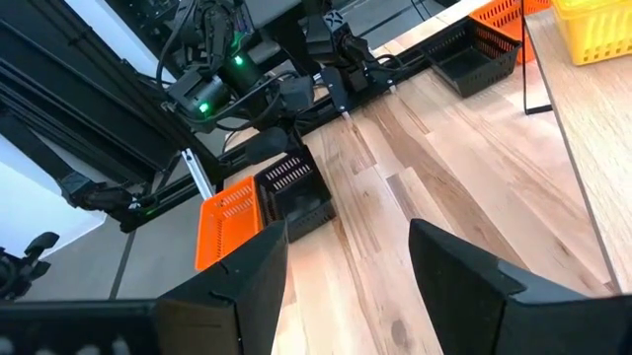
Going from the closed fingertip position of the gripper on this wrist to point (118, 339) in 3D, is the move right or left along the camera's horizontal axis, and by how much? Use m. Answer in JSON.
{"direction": "left", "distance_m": 0.033}

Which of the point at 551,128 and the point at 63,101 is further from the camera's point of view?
the point at 63,101

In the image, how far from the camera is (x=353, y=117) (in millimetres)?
647

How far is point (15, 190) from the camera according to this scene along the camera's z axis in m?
2.480

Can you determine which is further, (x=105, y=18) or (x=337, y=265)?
(x=105, y=18)

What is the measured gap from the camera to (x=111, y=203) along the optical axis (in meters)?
0.706

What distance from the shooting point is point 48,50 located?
2368 millimetres

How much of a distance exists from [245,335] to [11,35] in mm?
3192

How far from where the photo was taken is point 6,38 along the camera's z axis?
2171mm

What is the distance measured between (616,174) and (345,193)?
13.81 inches

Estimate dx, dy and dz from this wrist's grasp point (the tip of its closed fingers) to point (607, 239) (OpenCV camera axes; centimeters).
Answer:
(16.4, 1.9, 8.4)

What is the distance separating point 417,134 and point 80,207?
2.333ft

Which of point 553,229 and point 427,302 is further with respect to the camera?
point 553,229

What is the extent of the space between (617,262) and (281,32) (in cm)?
91.5

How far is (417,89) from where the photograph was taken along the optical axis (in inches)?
24.09

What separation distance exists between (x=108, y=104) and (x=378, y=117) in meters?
2.902

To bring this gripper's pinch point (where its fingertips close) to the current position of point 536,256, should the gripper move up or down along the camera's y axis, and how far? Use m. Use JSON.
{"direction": "down", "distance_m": 0.066}

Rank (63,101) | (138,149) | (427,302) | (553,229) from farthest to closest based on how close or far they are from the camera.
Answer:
(138,149) → (63,101) → (553,229) → (427,302)

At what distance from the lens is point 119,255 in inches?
94.19

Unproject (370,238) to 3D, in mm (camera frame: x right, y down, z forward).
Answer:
(68, 84, 447)

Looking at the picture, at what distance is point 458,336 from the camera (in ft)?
0.246

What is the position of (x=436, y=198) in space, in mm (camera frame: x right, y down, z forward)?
(159, 29, 440)

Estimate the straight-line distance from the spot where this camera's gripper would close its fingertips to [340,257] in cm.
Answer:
35.2

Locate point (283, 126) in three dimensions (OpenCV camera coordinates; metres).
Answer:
(-0.055, -0.075, 0.466)

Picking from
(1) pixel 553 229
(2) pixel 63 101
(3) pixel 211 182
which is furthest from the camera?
(2) pixel 63 101

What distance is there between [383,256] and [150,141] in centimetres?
314.1

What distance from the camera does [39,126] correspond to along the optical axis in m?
2.324
